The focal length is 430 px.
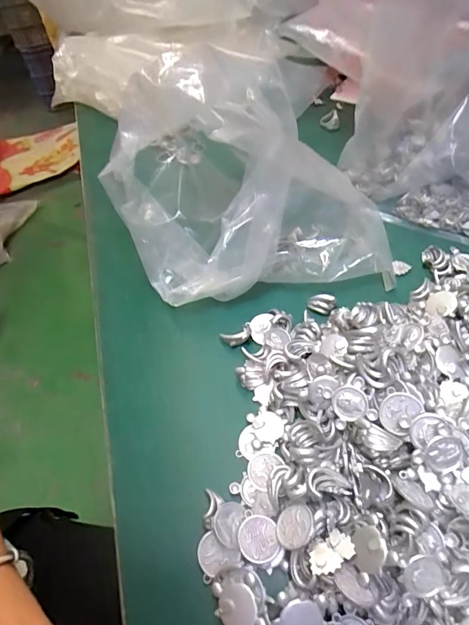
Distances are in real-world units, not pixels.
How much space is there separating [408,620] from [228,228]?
311 millimetres

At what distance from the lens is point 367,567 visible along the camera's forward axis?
0.260 m

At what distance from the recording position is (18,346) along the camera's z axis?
129.8 cm

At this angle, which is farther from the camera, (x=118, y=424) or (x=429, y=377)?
(x=118, y=424)

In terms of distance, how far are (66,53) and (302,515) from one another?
65.7cm

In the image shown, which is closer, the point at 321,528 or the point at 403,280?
the point at 321,528

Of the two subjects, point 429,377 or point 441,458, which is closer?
point 441,458

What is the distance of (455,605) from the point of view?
25.4 cm

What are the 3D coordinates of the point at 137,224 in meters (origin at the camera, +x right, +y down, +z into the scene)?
(-0.097, -0.088, 0.425)

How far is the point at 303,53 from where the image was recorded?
73.7 centimetres

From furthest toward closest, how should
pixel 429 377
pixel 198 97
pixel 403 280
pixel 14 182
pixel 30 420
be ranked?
1. pixel 14 182
2. pixel 30 420
3. pixel 403 280
4. pixel 198 97
5. pixel 429 377

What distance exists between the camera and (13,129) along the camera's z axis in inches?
78.24

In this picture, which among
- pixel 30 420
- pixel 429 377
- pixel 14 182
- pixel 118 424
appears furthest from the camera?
pixel 14 182

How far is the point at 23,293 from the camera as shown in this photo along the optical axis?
4.697 feet

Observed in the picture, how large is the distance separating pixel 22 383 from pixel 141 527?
3.422 ft

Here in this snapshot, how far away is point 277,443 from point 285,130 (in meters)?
0.245

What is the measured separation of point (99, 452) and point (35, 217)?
2.983ft

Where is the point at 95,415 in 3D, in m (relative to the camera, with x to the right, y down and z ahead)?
(-0.363, 0.269, 1.110)

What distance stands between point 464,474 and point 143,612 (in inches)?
8.98

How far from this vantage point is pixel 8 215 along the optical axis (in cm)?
162.4

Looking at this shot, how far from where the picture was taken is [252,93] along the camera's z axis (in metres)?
0.346

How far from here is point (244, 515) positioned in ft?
1.000

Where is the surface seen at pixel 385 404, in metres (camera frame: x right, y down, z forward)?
(0.104, 0.064, 0.295)
